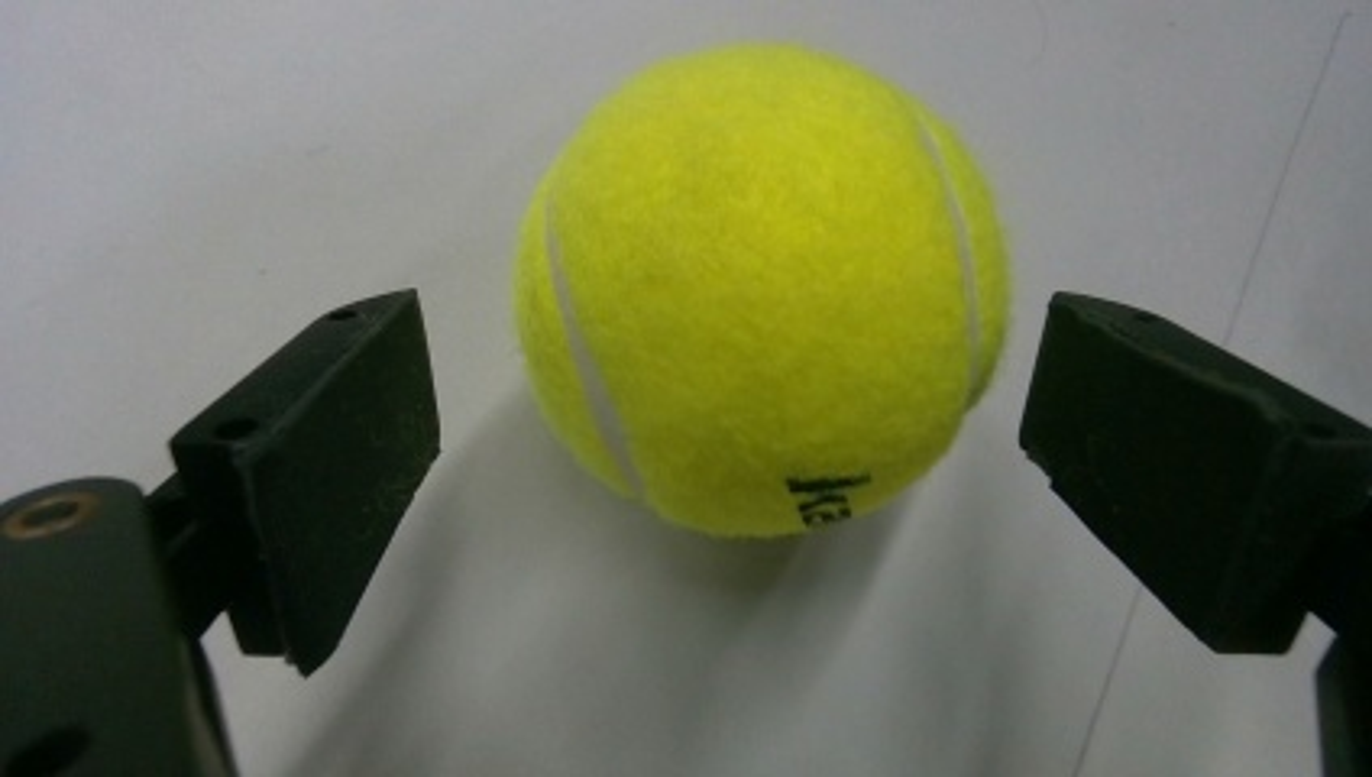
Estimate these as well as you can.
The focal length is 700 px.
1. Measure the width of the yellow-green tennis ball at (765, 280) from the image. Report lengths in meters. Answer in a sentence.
To grasp the yellow-green tennis ball at (765, 280), the gripper must open about 0.058 m.
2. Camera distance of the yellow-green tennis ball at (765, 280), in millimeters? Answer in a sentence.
The z-distance from the camera to the yellow-green tennis ball at (765, 280) is 71 mm.
